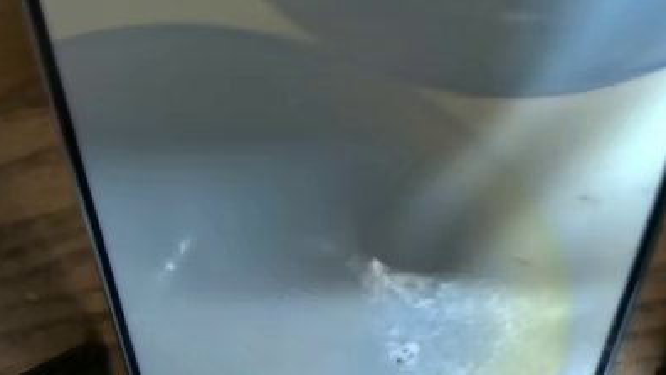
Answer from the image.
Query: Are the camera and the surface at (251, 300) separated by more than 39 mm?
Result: Yes.
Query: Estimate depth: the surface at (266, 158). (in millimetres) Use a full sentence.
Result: The distance between the camera and the surface at (266, 158) comes out to 69 mm.
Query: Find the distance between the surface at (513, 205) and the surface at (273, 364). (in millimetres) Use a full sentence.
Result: Measured point to point, the surface at (513, 205) and the surface at (273, 364) are 45 mm apart.
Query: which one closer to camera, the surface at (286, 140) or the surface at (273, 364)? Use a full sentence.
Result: Of the surface at (286, 140) and the surface at (273, 364), the lower depth value goes to the surface at (286, 140).
